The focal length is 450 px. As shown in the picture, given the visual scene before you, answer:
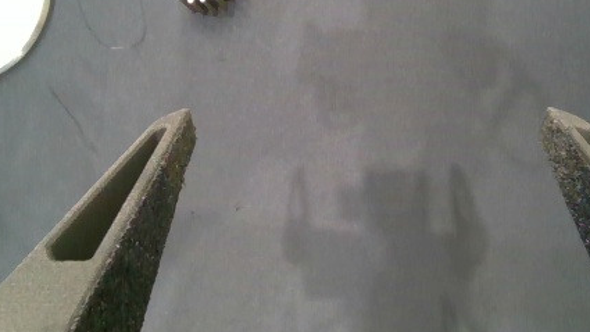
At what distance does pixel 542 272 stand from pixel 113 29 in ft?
1.111

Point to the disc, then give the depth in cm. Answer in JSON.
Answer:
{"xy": [7, 11], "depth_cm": 33.7}

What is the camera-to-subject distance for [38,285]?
7.6 centimetres

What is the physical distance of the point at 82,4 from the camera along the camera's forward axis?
1.094ft

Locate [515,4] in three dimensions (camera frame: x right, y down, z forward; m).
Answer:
(0.146, -0.106, 0.283)

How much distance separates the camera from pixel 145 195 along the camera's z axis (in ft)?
0.315

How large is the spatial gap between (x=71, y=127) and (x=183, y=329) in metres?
0.166

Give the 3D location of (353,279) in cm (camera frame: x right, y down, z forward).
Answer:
(4.0, 7.6, 30.4)

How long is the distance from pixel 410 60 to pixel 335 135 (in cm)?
7.1

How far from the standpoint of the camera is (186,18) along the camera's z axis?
320 mm

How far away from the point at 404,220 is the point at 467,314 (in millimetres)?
73

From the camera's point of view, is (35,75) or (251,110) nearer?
(251,110)

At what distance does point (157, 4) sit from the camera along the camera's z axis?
0.324 m

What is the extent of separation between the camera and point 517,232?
28.5 centimetres

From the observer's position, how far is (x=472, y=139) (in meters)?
0.289

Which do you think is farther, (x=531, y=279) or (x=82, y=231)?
(x=531, y=279)

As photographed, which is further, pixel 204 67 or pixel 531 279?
pixel 204 67

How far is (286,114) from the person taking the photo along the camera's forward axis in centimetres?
30.9
